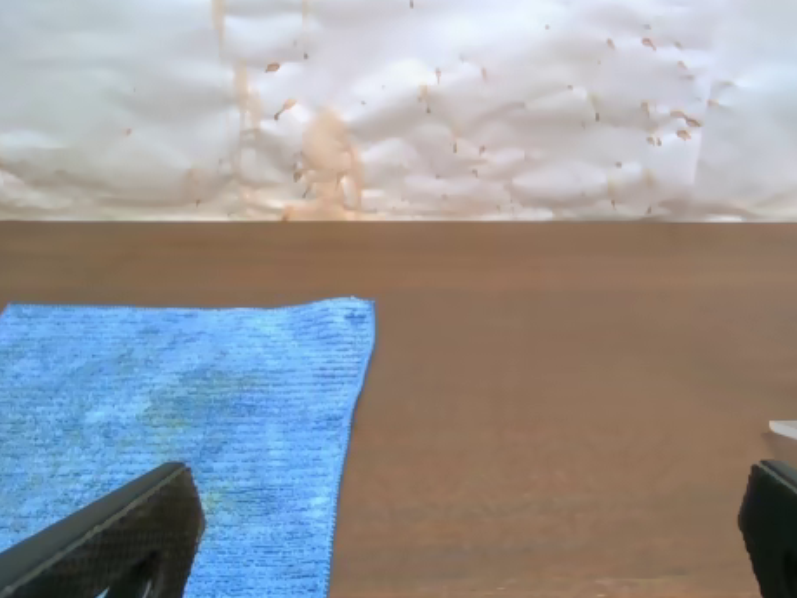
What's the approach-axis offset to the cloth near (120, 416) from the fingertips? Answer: 19.1 centimeters
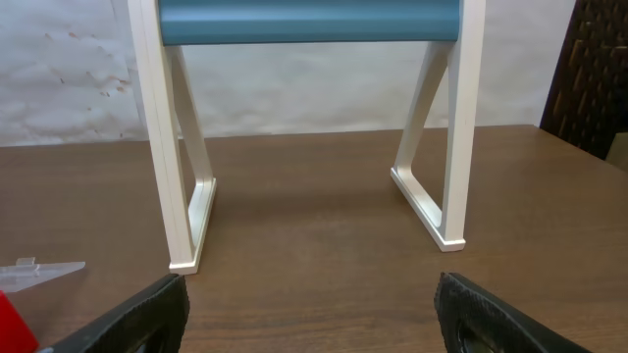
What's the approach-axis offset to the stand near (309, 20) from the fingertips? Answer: 23.3 centimeters
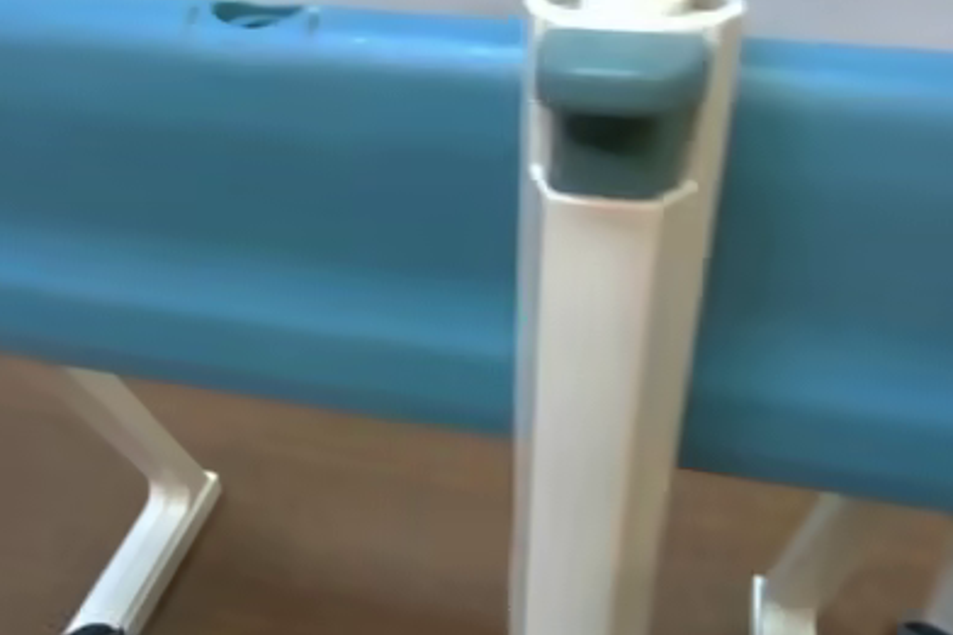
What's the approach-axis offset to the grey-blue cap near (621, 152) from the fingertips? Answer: 2.6 centimeters
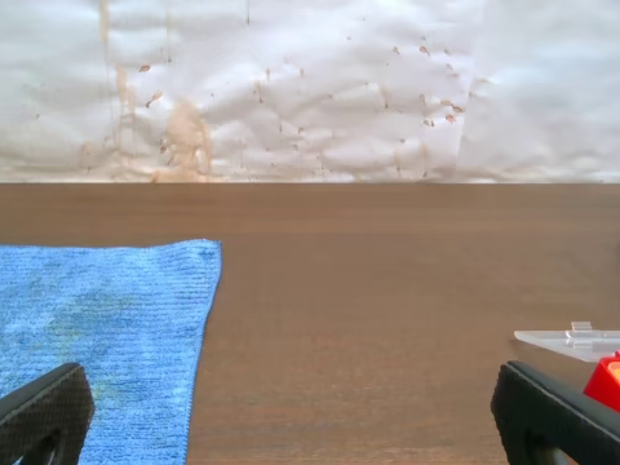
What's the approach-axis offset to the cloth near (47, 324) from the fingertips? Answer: 19.5 centimeters
